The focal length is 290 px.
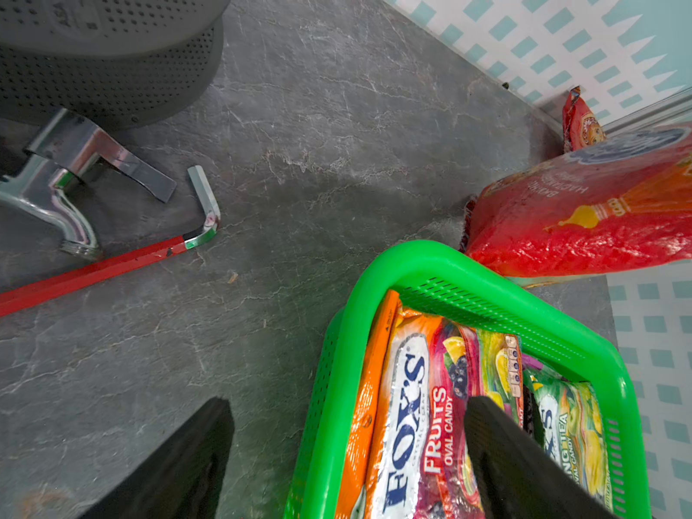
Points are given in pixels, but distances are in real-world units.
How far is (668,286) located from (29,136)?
36.42 inches

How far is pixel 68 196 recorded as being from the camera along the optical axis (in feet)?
0.56

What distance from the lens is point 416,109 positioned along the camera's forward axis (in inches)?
14.07

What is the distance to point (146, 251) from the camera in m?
0.18

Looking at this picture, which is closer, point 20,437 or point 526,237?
point 20,437

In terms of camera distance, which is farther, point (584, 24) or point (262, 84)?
point (584, 24)

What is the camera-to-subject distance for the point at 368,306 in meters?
0.16

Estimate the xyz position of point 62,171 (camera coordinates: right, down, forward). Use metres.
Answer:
(-0.153, -0.045, 0.154)

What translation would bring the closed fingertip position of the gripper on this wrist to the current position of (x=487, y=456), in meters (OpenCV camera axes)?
(0.040, 0.003, -0.014)

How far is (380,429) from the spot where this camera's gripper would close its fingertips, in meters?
0.07

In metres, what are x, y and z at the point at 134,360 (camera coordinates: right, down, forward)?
(-0.128, 0.057, 0.176)

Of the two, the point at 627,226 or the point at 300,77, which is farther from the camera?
the point at 300,77

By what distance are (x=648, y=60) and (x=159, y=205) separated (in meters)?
0.77

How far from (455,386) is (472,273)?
7.1 centimetres

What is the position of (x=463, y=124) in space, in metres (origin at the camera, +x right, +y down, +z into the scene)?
(0.167, -0.179, 0.409)

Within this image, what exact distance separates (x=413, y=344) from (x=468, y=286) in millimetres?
68

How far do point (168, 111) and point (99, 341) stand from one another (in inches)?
5.89

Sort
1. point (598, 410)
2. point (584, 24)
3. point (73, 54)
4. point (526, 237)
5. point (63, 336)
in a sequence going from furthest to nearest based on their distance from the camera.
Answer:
point (584, 24), point (598, 410), point (526, 237), point (63, 336), point (73, 54)

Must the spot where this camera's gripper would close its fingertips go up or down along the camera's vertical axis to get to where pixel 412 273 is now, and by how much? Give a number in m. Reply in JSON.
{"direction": "up", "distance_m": 0.040}

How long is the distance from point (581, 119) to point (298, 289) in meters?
0.63

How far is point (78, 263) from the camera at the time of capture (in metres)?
0.17

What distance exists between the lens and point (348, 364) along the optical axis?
0.14 metres

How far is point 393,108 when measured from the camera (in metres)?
0.34

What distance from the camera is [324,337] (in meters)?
0.24

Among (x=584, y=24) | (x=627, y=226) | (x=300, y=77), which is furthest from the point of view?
(x=584, y=24)

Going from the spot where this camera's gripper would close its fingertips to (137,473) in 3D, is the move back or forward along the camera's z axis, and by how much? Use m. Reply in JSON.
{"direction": "back", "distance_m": 0.032}

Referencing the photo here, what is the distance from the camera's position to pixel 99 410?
0.17 m
